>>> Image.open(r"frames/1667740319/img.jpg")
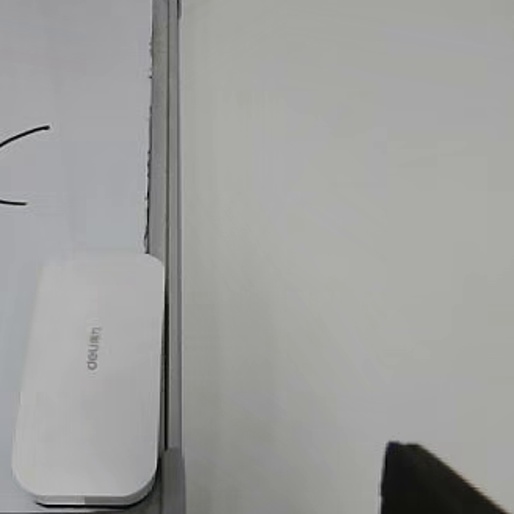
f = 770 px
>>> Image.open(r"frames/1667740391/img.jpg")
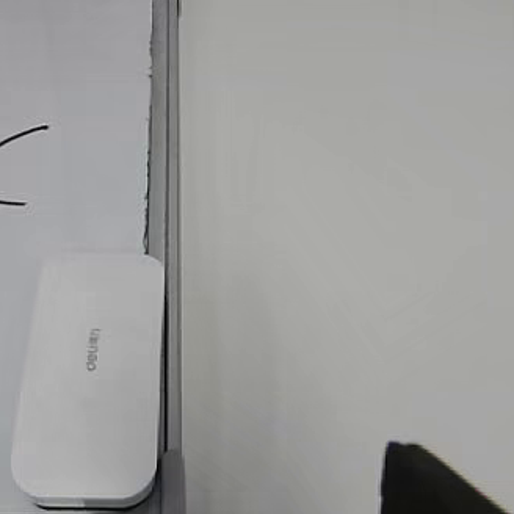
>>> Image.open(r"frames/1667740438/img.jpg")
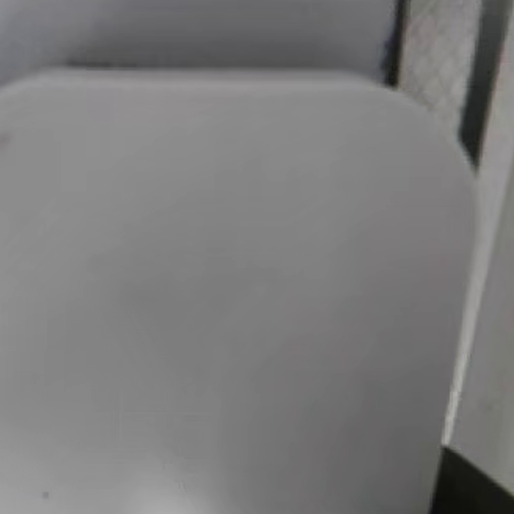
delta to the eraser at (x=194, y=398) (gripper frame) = 0.1 cm to the right, 2.9 cm up and 2.0 cm back
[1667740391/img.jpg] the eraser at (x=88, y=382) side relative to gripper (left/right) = left
